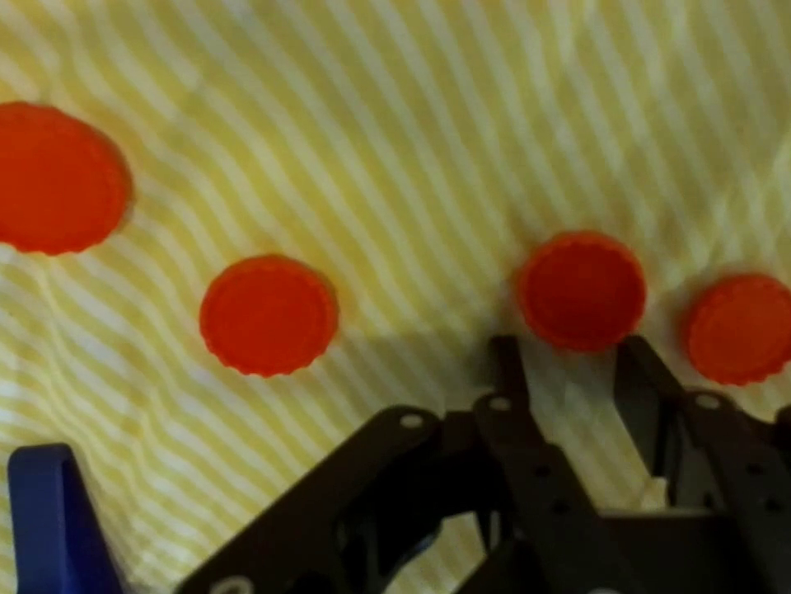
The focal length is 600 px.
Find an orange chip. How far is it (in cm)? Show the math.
Pixel: (267, 310)
Endpoints: (209, 287), (327, 346)
Apparent size = √((327 − 209)² + (346 − 287)²) = 132 px
Actual size ≈ 3.1 cm
Distance from the camera = focal length × actual size ÷ apparent size = 600 × 3.1 ÷ 132 = 14.1 cm
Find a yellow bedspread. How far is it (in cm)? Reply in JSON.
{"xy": [381, 139], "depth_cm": 13.4}
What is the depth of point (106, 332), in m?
0.151
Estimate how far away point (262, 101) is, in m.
0.128
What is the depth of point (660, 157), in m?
0.140
